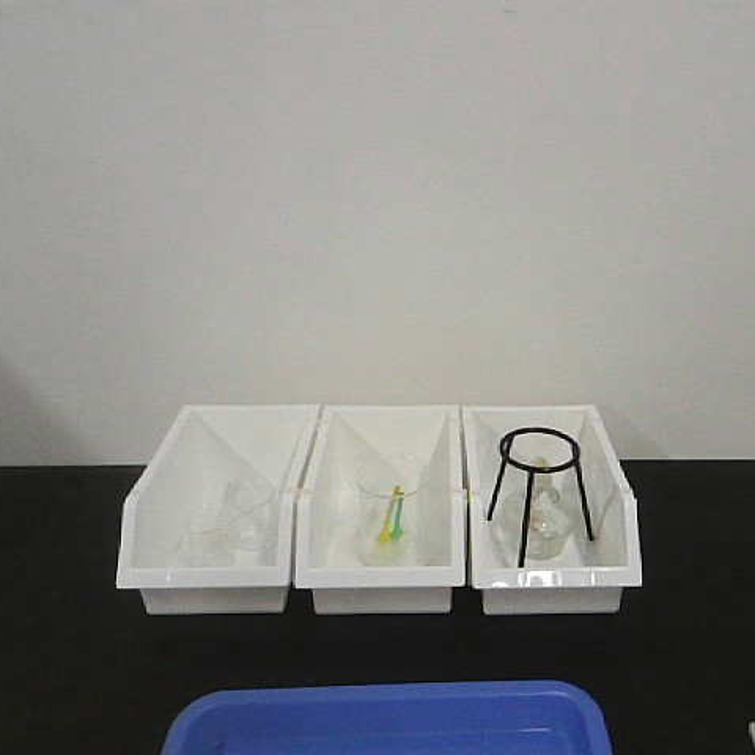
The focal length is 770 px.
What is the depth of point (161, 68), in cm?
79.8
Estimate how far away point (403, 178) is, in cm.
84.3
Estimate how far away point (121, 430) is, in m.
0.968
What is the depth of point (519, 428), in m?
0.883
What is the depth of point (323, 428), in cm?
85.4
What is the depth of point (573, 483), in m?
0.910
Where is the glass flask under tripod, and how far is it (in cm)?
(540, 527), 82.0 cm
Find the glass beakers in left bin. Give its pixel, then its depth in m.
(214, 527), 0.853 m
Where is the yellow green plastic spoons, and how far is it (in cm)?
(394, 529), 81.8 cm
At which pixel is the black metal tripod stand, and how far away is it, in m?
(507, 442), 0.888 m
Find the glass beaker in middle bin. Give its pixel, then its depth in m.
(390, 521), 0.833 m
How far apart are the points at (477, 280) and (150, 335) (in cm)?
39.3
